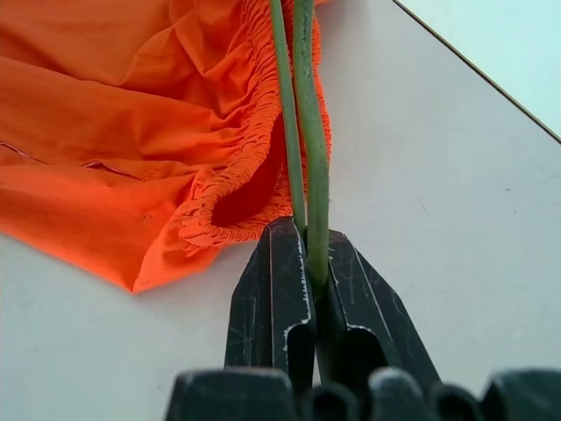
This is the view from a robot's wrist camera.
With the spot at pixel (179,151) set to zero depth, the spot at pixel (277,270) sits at -9.5 cm.
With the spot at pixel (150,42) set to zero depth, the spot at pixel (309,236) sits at -11.9 cm.
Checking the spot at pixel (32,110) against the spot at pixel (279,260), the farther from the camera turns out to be the spot at pixel (32,110).
